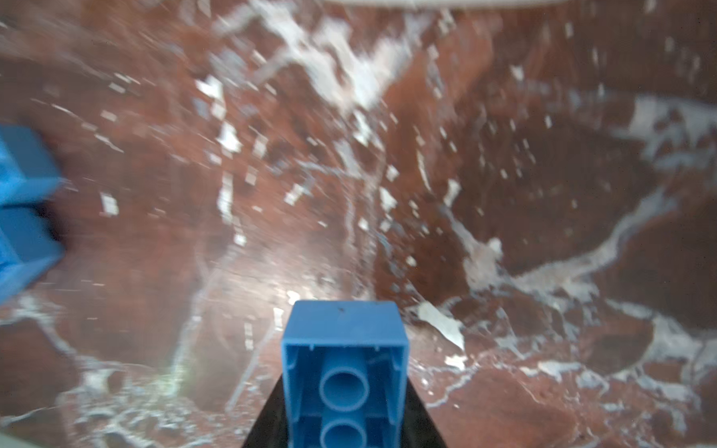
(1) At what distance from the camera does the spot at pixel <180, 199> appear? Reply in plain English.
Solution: In camera coordinates, the spot at pixel <180, 199> has a depth of 13.9cm.
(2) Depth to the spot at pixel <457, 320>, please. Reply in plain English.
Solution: The distance between the lens and the spot at pixel <457, 320> is 13.1cm.
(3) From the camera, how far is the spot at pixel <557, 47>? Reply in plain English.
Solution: The spot at pixel <557, 47> has a depth from the camera of 11.1cm.
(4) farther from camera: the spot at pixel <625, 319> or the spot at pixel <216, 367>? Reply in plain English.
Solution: Between the spot at pixel <625, 319> and the spot at pixel <216, 367>, the object deeper in the scene is the spot at pixel <216, 367>.
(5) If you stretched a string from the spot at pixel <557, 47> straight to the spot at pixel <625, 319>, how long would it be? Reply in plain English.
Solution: The 3D distance between the spot at pixel <557, 47> and the spot at pixel <625, 319> comes to 10.9cm.
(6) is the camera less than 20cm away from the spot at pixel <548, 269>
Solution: Yes.
